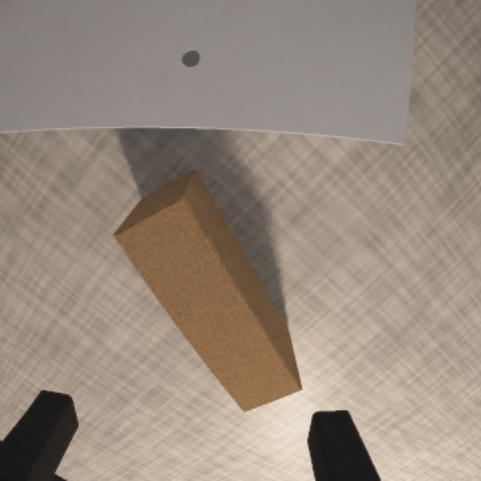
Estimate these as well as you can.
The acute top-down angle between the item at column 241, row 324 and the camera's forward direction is 24 degrees.
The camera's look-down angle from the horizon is 68 degrees.
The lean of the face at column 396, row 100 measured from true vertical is 90 degrees.
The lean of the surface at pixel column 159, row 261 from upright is 90 degrees.
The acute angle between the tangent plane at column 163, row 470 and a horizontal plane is 0 degrees.
